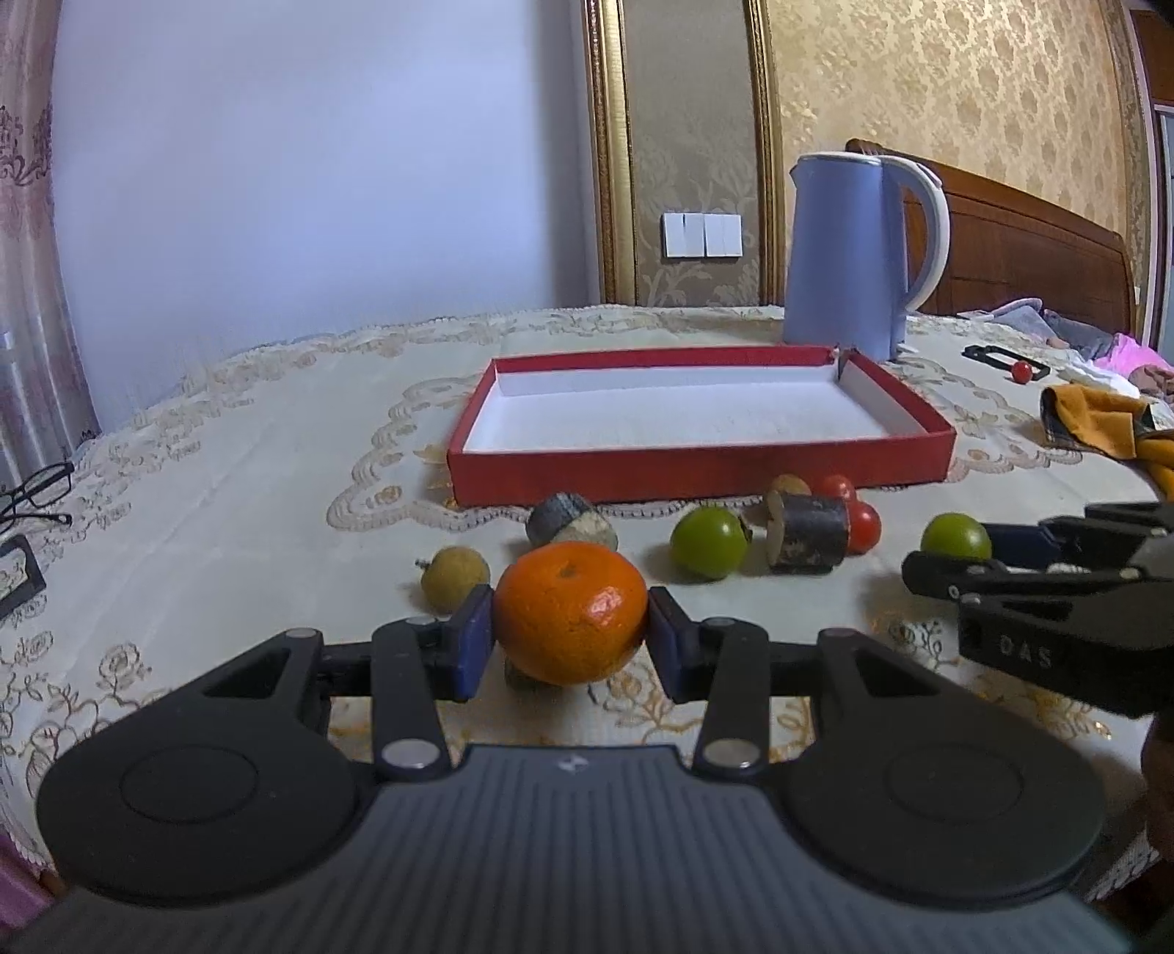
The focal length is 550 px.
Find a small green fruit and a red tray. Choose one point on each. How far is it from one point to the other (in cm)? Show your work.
Small green fruit: at (711, 538), depth ≈ 23.0 cm
Red tray: at (658, 422), depth ≈ 39.4 cm
Gap in the image plane ≈ 6.2 cm
Depth gap = 39.4 - 23.0 = 16.4 cm
Total distance = sqrt(gap in the image plane^2 + depth gap^2) = sqrt(6.2^2 + 16.4^2) = 17.5 cm
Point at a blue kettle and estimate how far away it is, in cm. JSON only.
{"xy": [850, 296], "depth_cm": 51.1}
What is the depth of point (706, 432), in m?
0.377
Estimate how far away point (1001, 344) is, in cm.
61.4
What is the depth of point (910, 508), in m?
0.274
